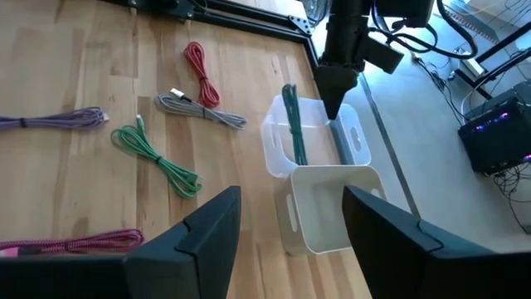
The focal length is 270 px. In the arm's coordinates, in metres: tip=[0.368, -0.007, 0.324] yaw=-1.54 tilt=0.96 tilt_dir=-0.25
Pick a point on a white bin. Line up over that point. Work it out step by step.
White bin: pixel (309, 198)
Going straight down, the gripper lands at: (191, 279)
Offset right in the image ~ 0.200 m
Offset up in the image ~ 0.151 m
Image right, in the arm's axes = (cos(yaw), sin(yaw)) = (cos(-1.54), sin(-1.54)) = (0.031, -1.000)
Image up, in the arm's axes = (-sin(yaw), cos(yaw)) = (1.000, 0.031)
Move = offset right * image right + offset up * image up = 0.200 * (0.031, -1.000) + 0.151 * (1.000, 0.031) = (0.157, -0.195) m
Target = tip + move = (0.368, -0.007) + (0.157, -0.195) = (0.525, -0.202) m
Distance to move = sqrt(0.157**2 + (-0.195)**2) = 0.250 m
Lined up before the move (within 0.02 m)? 0.250 >= 0.02, so no
